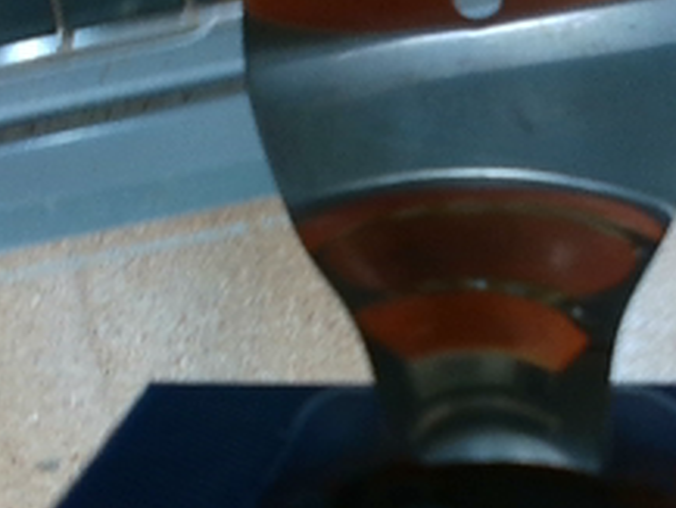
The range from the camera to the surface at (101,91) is 186mm.
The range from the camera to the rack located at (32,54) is 181mm.
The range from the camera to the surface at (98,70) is 182mm.
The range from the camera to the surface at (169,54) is 180mm.
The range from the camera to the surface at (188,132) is 195mm.
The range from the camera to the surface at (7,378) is 277mm.
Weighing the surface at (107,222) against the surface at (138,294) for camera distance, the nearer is the surface at (107,222).
